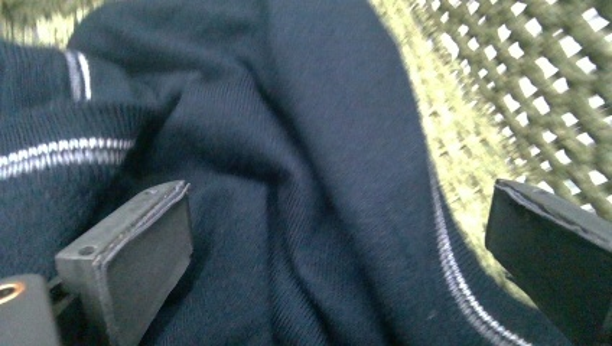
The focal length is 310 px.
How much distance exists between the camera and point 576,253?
6.5 cm

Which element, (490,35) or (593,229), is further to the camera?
(490,35)

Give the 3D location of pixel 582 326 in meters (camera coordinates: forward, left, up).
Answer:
(0.067, -0.060, -0.033)

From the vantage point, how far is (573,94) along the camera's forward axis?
168 millimetres

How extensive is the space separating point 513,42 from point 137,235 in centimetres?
22.0

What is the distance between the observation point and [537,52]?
7.16 inches

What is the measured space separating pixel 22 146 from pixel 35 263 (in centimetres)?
3.7

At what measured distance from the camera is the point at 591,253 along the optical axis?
0.206 ft

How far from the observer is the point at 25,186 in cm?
9.4

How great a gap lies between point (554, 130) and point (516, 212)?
123mm

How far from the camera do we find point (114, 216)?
72mm

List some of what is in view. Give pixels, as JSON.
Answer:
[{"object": "dark sweater", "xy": [303, 179]}]

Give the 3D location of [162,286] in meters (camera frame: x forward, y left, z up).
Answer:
(0.079, 0.037, -0.029)

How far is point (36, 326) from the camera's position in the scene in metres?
0.05

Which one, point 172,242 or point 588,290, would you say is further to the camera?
point 172,242

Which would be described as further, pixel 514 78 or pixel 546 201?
pixel 514 78

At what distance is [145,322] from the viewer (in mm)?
71

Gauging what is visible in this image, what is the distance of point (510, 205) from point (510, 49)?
150mm
